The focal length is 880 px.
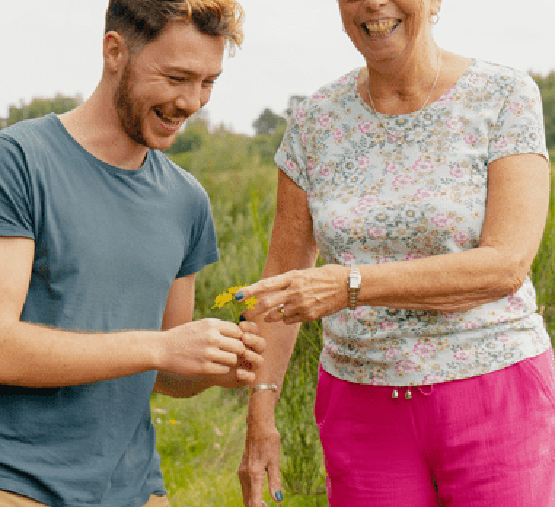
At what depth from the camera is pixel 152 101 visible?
6.03 ft

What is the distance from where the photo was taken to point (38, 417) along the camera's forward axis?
184 cm

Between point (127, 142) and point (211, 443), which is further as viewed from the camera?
point (211, 443)

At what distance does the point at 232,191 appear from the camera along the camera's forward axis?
4.88 meters

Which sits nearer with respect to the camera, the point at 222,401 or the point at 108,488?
the point at 108,488

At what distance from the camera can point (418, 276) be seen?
6.01ft

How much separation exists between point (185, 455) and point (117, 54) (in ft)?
7.23

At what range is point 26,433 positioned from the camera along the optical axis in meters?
1.83

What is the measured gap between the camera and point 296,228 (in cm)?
215

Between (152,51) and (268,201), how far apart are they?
10.2 ft

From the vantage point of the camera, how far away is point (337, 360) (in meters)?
2.08

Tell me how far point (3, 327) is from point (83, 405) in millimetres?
295

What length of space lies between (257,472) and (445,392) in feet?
1.76

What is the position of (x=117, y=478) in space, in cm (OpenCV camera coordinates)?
(-35, 50, 194)

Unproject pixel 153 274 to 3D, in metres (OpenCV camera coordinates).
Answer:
(-0.27, 0.05, 1.94)

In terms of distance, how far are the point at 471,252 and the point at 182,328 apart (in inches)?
24.3

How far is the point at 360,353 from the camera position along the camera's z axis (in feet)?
6.59

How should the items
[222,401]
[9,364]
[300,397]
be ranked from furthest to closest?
[222,401]
[300,397]
[9,364]

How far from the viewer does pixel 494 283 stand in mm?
1846

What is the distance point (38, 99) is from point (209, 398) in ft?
5.82

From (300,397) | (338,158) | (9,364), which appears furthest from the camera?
(300,397)

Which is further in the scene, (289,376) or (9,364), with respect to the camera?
(289,376)

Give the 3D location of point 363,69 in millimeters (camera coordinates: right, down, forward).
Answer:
(206, -443, 2108)
